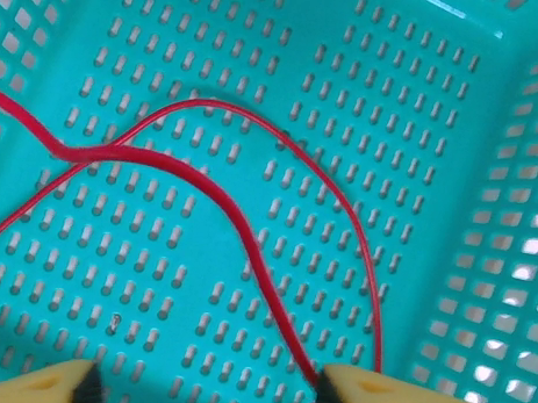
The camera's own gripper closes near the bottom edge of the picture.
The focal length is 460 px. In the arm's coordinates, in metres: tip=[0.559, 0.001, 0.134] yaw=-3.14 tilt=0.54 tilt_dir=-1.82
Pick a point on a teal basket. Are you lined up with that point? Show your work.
Teal basket: pixel (415, 57)
Spot straight below the gripper: (171, 311)
Gap right in the image ≈ 0.114 m
Gap up in the image ≈ 0.120 m
Image right, in the arm's axes = (cos(yaw), sin(yaw)) = (cos(-3.14), sin(-3.14)) = (-1.000, -0.002)
Image up, in the arm's axes = (-sin(yaw), cos(yaw)) = (0.002, -1.000)
Move = gap right * image right + gap up * image up = 0.114 * (-1.000, -0.002) + 0.120 * (0.002, -1.000) = (-0.114, -0.120) m
New position = tip + move = (0.559, 0.001) + (-0.114, -0.120) = (0.445, -0.119) m
Length of the move = sqrt((-0.114)^2 + (-0.120)^2) = 0.166 m
Lined up (within 0.02 m)? 0.166 >= 0.02, so no
